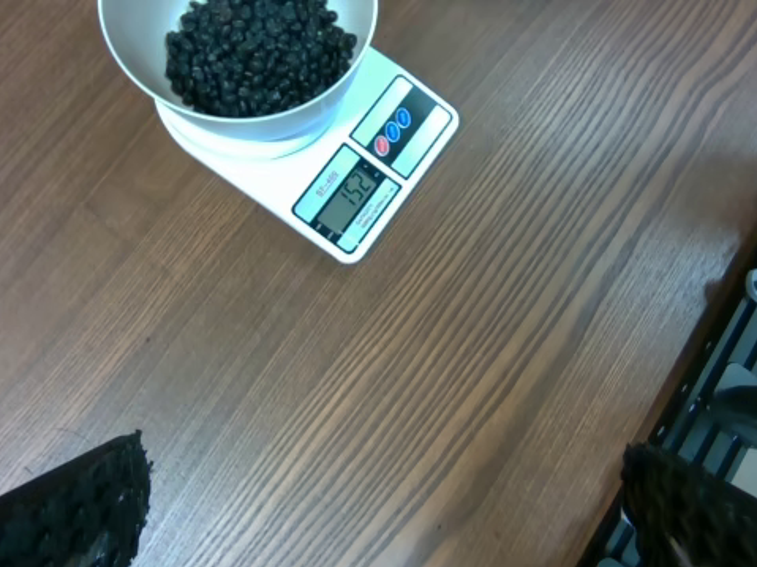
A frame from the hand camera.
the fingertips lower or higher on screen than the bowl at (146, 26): lower
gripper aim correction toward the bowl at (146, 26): left: 0.168 metres / up: 0.079 metres
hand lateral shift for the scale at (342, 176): left: 0.042 metres
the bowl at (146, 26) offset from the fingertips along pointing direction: 0.310 metres
